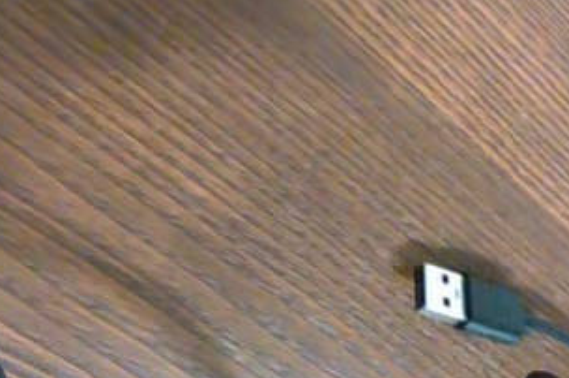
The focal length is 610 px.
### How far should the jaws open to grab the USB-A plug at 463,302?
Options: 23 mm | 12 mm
12 mm

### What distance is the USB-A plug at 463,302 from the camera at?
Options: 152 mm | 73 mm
152 mm

